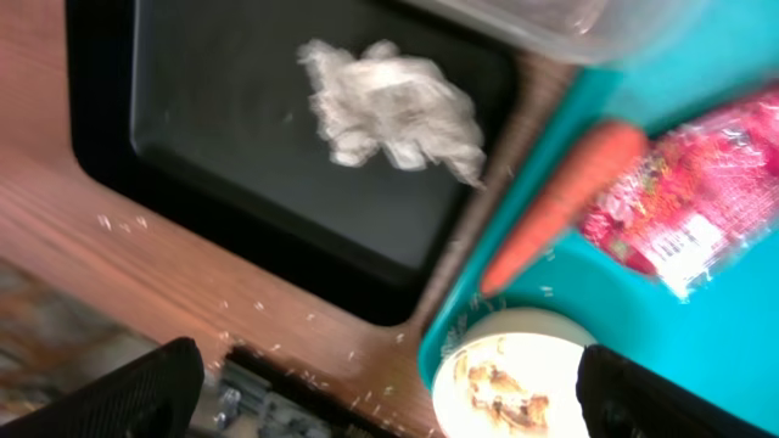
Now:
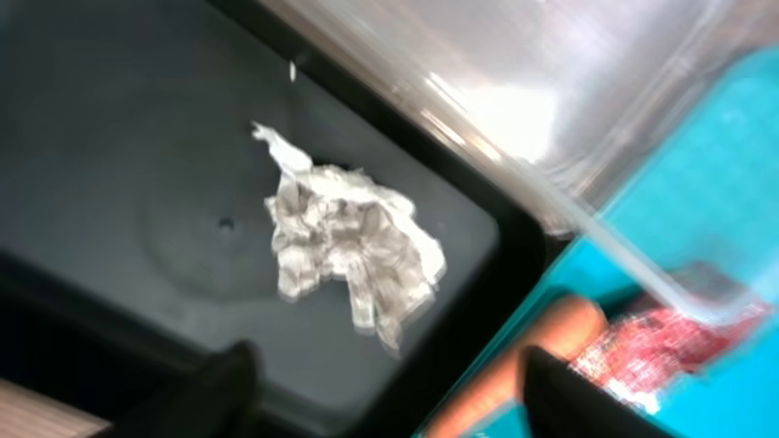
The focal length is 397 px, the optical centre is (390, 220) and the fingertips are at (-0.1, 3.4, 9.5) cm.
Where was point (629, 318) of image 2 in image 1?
[687, 130]
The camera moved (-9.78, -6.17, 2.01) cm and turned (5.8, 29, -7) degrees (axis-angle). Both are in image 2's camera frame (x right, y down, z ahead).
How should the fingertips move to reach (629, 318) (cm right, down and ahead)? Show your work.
In image 1: (687, 130)
Lens distortion: small
Without the rotation = (687, 130) rotated by (-5.8, -29, 7) degrees = (447, 204)
Parallax in x = 447 - 629 = -182 px
Pixels from centre = 447 - 390 = 57 px
Depth = (focal length * move right - pixels from centre * move ahead) / parallax = (397 * (-9.78) - 57 * 2.01) / (-182) = (-3882.66 - 114.57) / (-182) = -3997.23 / (-182) = 22.0 cm
Right of the camera ~ 13.4 cm
Down from the camera ~ 5.5 cm
Offset = (right, down, depth) - fingertips = (13.4, 5.5, 22.0) - (-0.1, 3.4, 9.5) = (13.5, 2.1, 12.5) cm
Is that point where the fingertips would close? no
